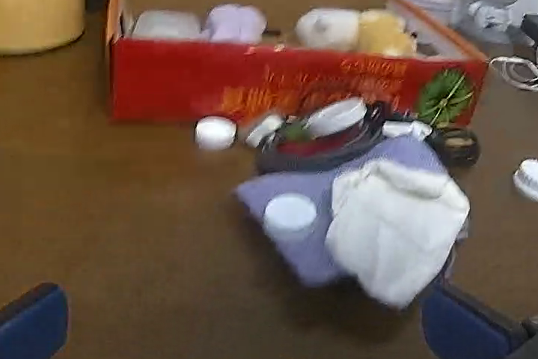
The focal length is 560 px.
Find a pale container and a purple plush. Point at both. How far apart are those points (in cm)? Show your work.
Pale container: at (164, 23), depth ≈ 52.3 cm
Purple plush: at (236, 22), depth ≈ 52.5 cm
Difference in the image plane ≈ 6.8 cm
Depth difference = 52.5 − 52.3 = 0.2 cm
Distance = √(difference in the image plane² + depth difference²) = √(6.8² + 0.2²) = 6.8 cm
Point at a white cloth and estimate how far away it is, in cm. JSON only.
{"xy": [393, 224], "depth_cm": 30.8}
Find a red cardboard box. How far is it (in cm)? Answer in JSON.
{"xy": [295, 89], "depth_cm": 44.4}
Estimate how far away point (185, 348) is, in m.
0.259
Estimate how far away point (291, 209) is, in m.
0.313
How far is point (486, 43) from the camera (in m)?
0.769
